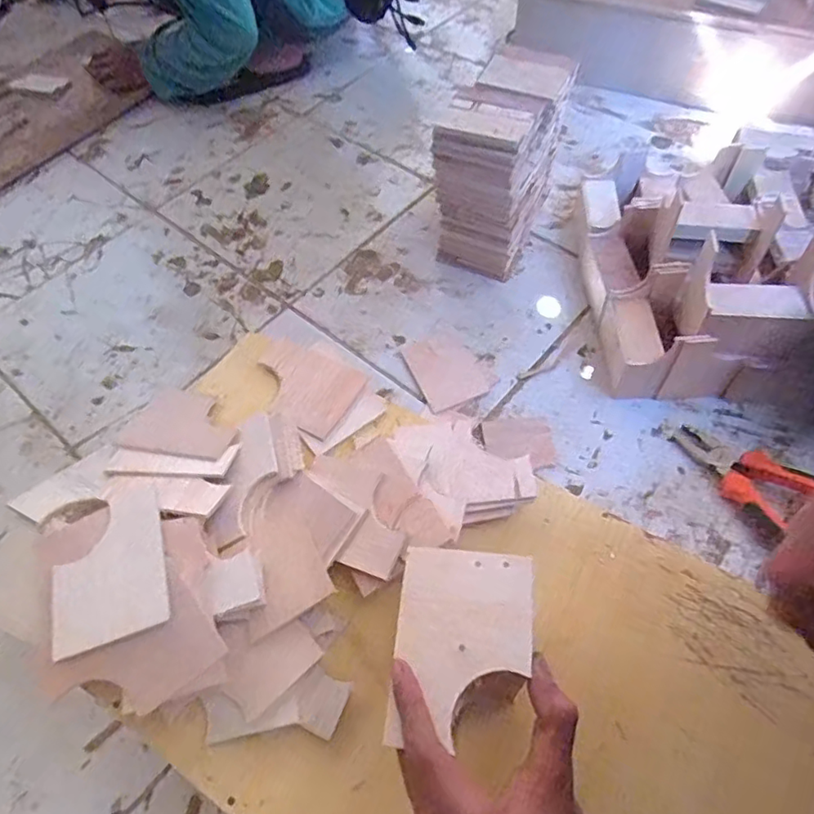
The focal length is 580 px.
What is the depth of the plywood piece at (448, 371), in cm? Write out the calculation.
Edge pixels: (422, 339), (458, 408)
True span ≈ 9.2 cm
Span in pixels = √((458 − 422)² + (408 − 339)²) = 78 px
Depth = focal length × true span / span in pixels = 580 × 9.2 / 78 = 68.4 cm
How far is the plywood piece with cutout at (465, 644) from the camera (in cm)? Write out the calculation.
Edge pixels: (452, 548), (452, 753)
True span ≈ 10.9 cm
Span in pixels = 753 − 548 = 205 px
Depth = focal length × true span / span in pixels = 580 × 10.9 / 205 = 30.8 cm
